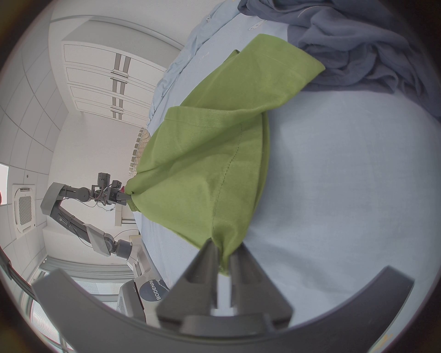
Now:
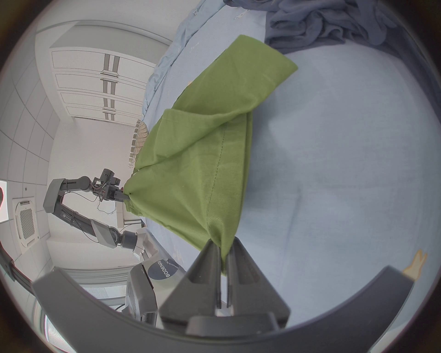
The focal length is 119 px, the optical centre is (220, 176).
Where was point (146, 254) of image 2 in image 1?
[139, 267]
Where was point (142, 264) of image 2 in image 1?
[134, 281]
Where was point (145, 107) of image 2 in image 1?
[152, 112]
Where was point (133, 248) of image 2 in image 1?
[127, 258]
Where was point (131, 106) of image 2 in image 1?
[140, 108]
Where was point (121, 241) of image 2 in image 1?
[115, 250]
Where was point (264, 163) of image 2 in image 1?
[263, 242]
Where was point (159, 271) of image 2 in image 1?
[150, 292]
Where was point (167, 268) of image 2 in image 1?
[158, 290]
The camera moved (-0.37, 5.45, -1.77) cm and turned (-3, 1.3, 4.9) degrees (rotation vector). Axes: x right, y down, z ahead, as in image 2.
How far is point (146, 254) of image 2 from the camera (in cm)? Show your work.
Match in image 1: (139, 267)
Lens distortion: too large to triangulate
Depth by eye ~ 35.3 cm
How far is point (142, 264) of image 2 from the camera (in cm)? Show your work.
Match in image 1: (134, 281)
Lens distortion: too large to triangulate
Depth by eye ~ 23.4 cm
